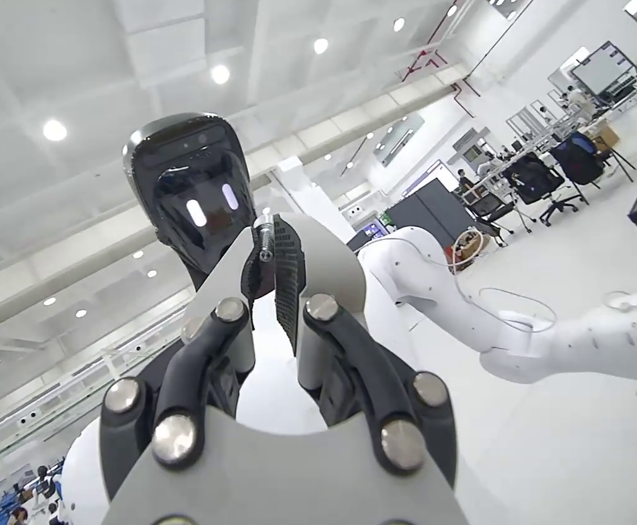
Tell me which of pixel (585, 327) and pixel (476, 325) is more distant from the lens.
pixel (476, 325)
Is it the case that pixel (327, 111) is closer to the camera than pixel (91, 77)? Answer yes or no.
No.
Please tell me the depth of pixel (491, 448) as seen from the camera. Use m.
1.59
Distance between pixel (91, 77) and pixel (476, 325) please
Use m.
4.23
